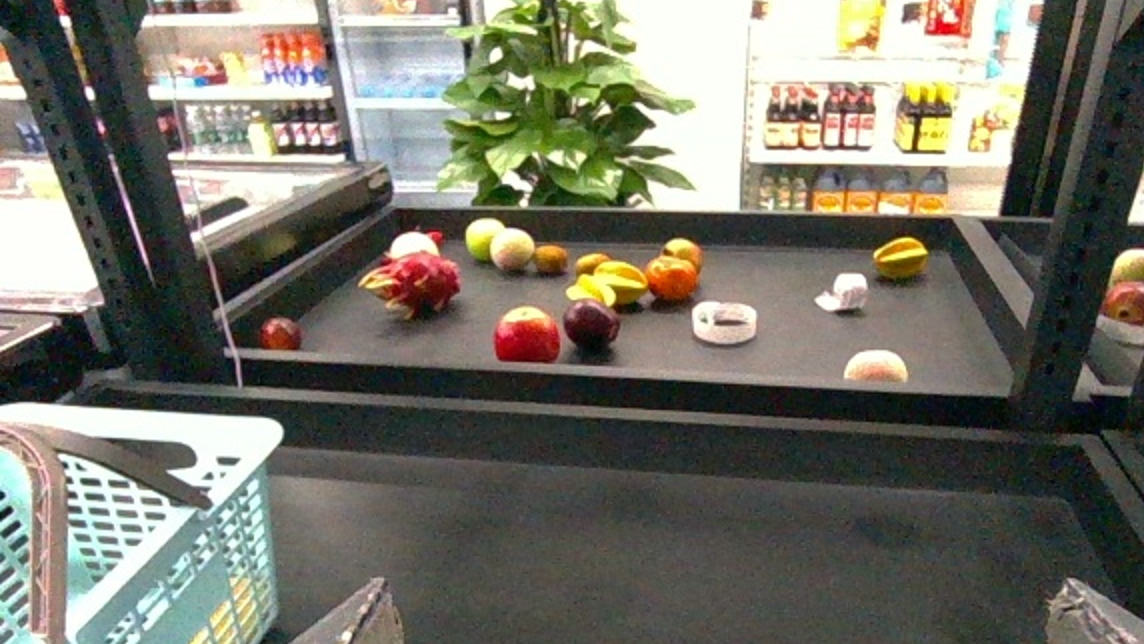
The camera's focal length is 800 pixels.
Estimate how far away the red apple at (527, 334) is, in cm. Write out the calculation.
Actual size ≈ 8.8 cm
Edge pixels: (495, 334), (559, 334)
Apparent size = 559 − 495 = 64 px
Depth = focal length × actual size / apparent size = 800 × 8.8 / 64 = 110.0 cm
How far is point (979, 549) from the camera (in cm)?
75.8
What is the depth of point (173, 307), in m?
0.945
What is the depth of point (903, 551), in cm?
75.9
